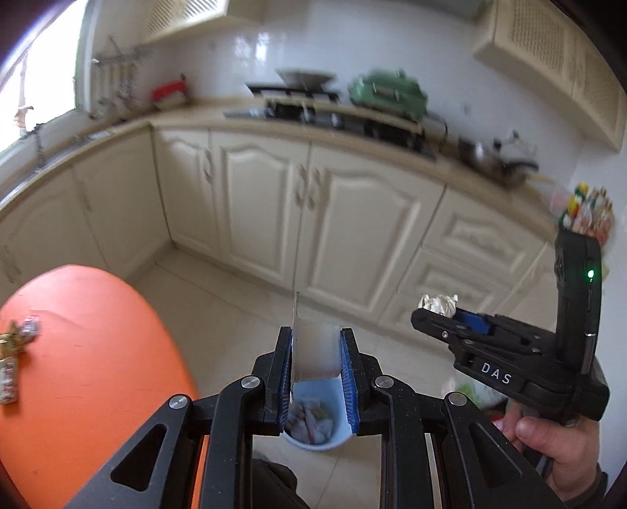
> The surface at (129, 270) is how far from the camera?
1063mm
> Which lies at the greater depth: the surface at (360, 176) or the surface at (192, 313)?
the surface at (192, 313)
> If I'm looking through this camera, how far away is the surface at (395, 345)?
1128mm
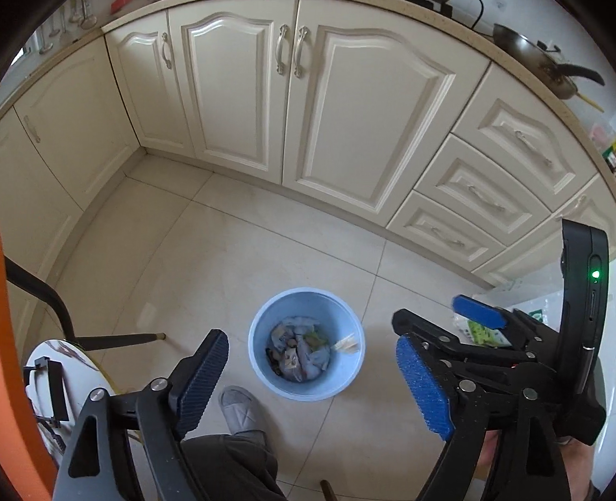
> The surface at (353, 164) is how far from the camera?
713mm
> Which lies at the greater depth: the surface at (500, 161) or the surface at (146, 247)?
the surface at (146, 247)
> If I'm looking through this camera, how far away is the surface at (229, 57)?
502mm
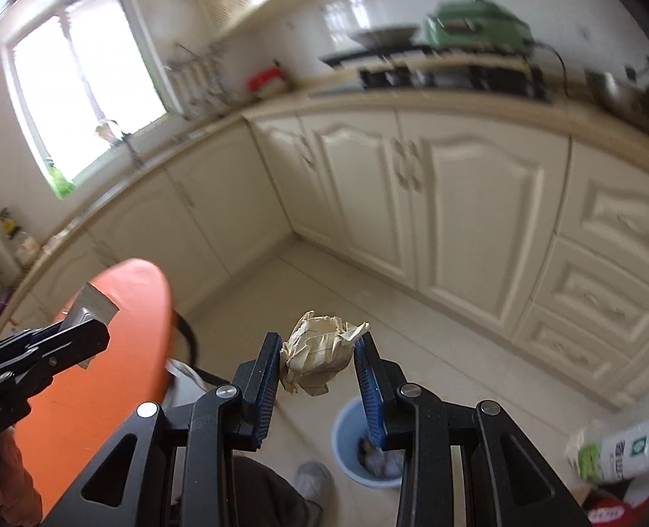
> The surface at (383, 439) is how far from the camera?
66mm
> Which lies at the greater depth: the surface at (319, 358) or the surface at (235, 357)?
the surface at (235, 357)
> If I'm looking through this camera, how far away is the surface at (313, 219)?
1271mm
